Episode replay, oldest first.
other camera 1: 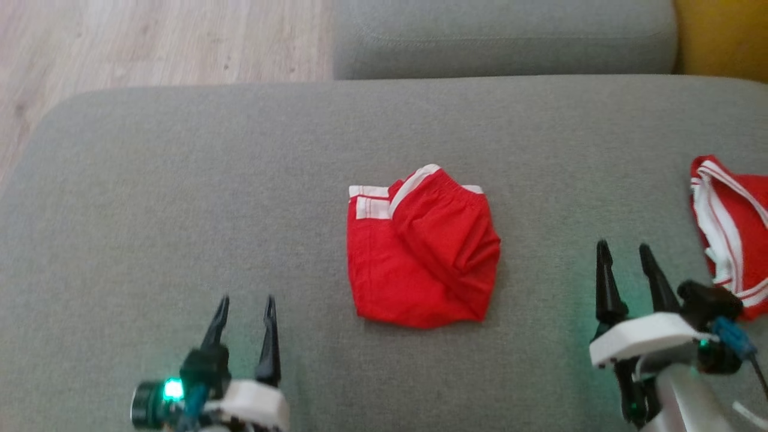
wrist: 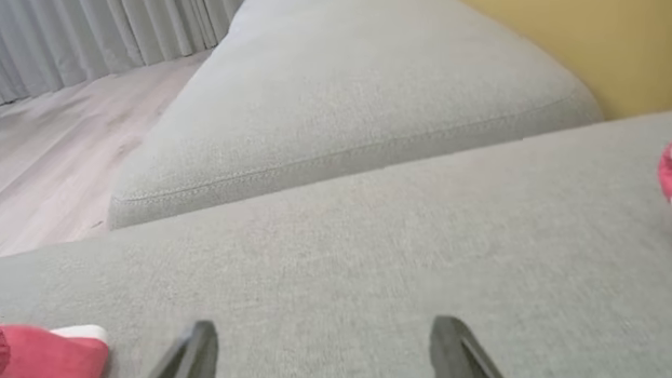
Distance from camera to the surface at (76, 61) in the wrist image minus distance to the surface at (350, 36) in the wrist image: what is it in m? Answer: Along the depth axis, the surface at (76, 61) in the wrist image lies beyond the surface at (350, 36) in the wrist image by 2.74 meters.
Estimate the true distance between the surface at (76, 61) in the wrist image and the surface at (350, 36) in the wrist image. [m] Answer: The direct distance between the surface at (76, 61) in the wrist image and the surface at (350, 36) in the wrist image works out to 3.29 meters.
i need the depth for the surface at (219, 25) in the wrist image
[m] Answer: The surface at (219, 25) in the wrist image is at a depth of 3.54 meters.
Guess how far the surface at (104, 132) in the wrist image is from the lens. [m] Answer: Along the camera's viewing axis, the surface at (104, 132) in the wrist image is 2.33 meters out.
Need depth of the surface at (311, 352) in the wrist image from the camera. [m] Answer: The distance between the lens and the surface at (311, 352) in the wrist image is 0.21 meters.
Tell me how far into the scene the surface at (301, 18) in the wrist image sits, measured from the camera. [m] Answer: The surface at (301, 18) in the wrist image lies at roughly 1.10 meters from the camera.
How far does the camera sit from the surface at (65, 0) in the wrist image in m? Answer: The distance from the camera to the surface at (65, 0) in the wrist image comes out to 3.46 meters.
